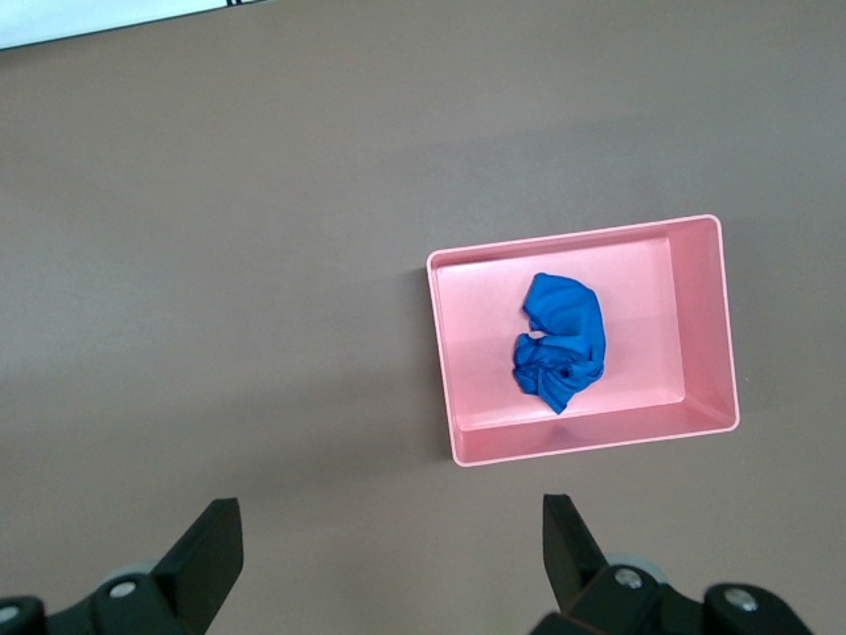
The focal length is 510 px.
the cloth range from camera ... 62.4 centimetres
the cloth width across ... 10.6 centimetres
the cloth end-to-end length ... 16.0 centimetres
